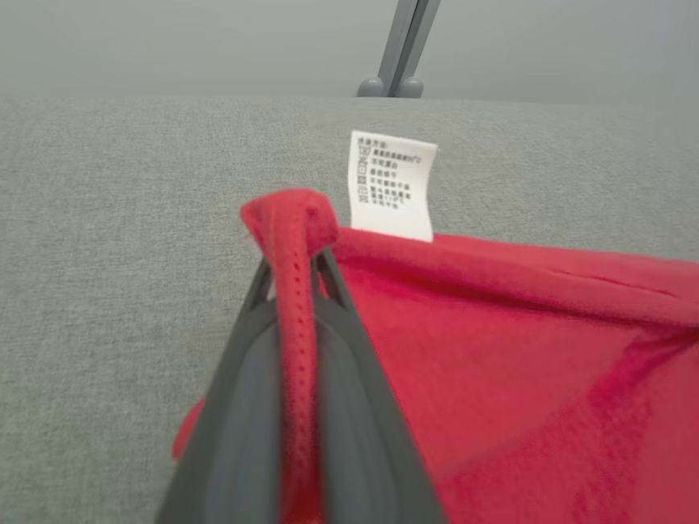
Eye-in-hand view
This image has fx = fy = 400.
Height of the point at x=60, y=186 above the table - 0 millimeters
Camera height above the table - 150 millimeters
